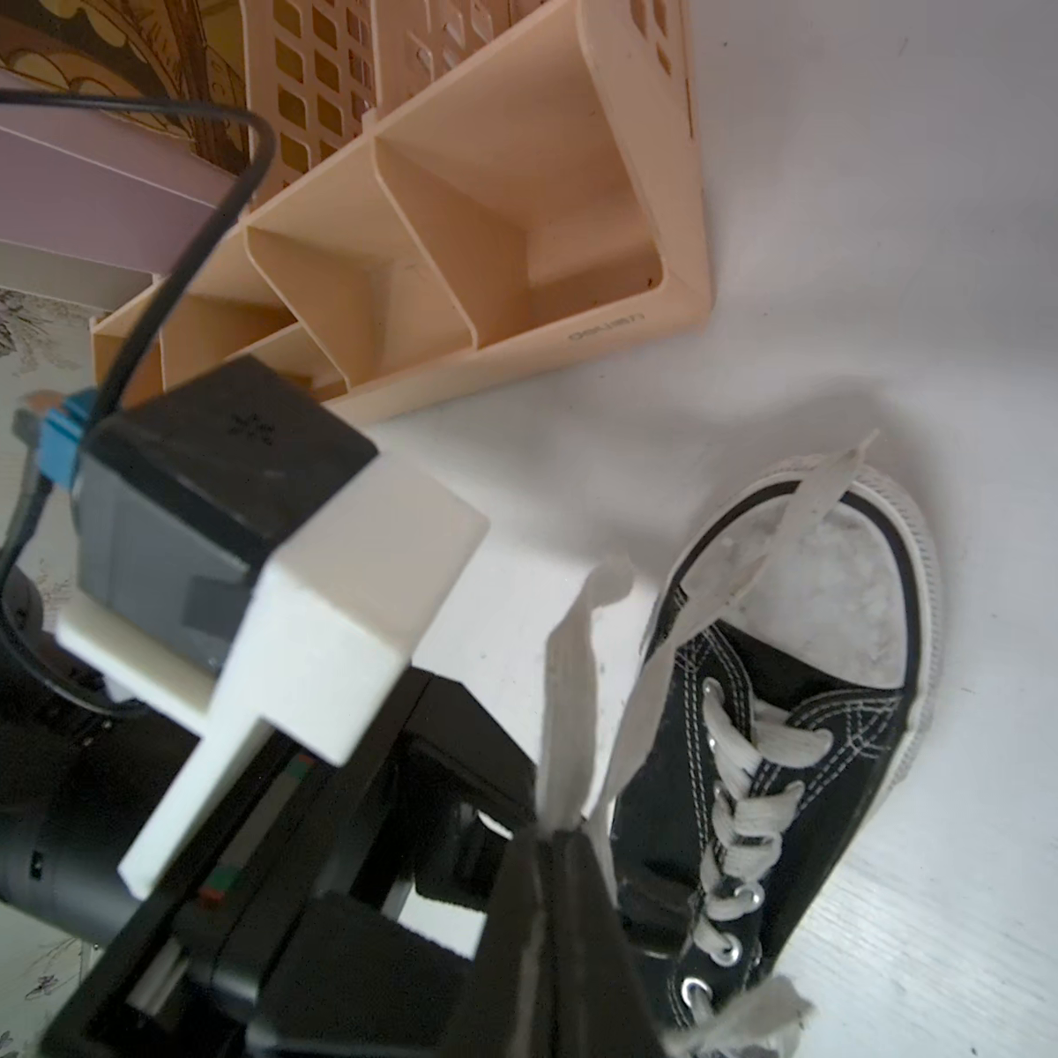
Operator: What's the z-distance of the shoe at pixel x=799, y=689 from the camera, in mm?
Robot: 173 mm.
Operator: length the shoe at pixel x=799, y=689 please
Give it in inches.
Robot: 6.1 in.
